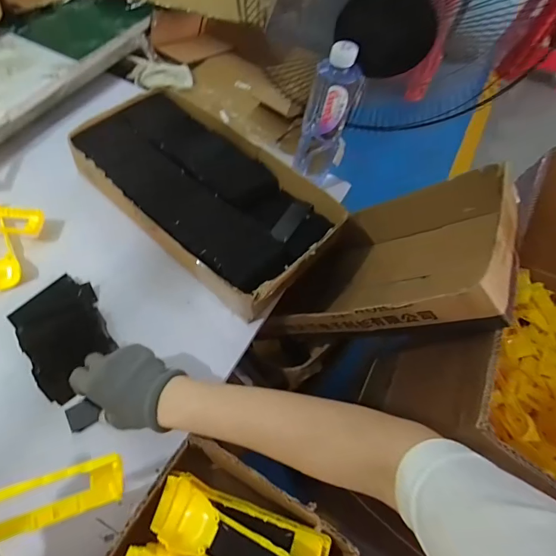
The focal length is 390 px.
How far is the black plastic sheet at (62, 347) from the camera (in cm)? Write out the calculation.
Edges: (28, 299), (73, 398)
Actual size ≈ 14.0 cm
Apparent size = sqrt((73 - 28)^2 + (398 - 299)^2) = 109 px
Depth = focal length * actual size / apparent size = 390 * 14.0 / 109 = 50.1 cm
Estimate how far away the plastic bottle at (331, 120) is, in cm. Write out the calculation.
Edges: (352, 41), (310, 179)
Actual size ≈ 21.0 cm
Apparent size = sqrt((352 - 310)^2 + (179 - 41)^2) = 144 px
Depth = focal length * actual size / apparent size = 390 * 21.0 / 144 = 56.9 cm
